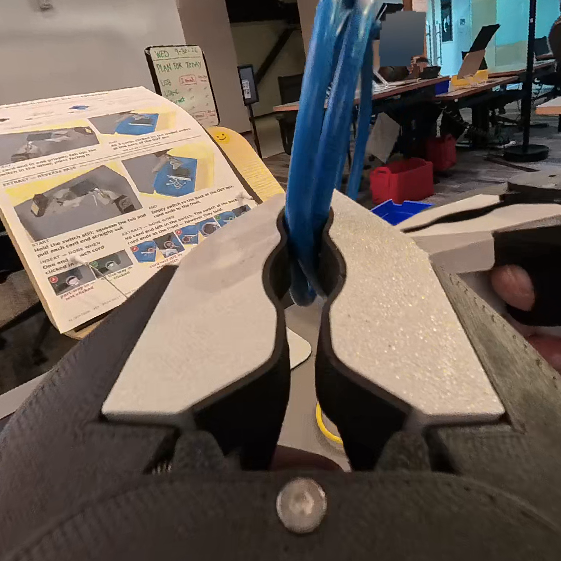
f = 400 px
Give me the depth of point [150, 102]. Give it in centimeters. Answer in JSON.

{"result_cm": 63.9}

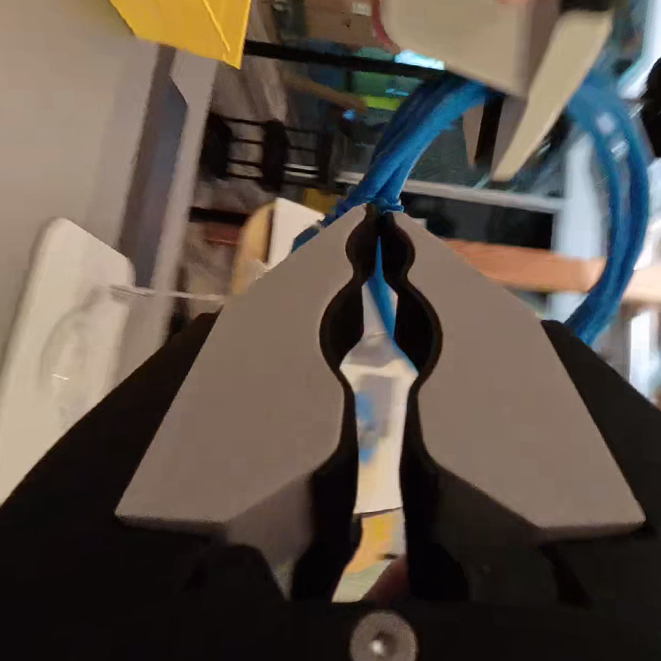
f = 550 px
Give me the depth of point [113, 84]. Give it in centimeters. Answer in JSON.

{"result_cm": 52.3}

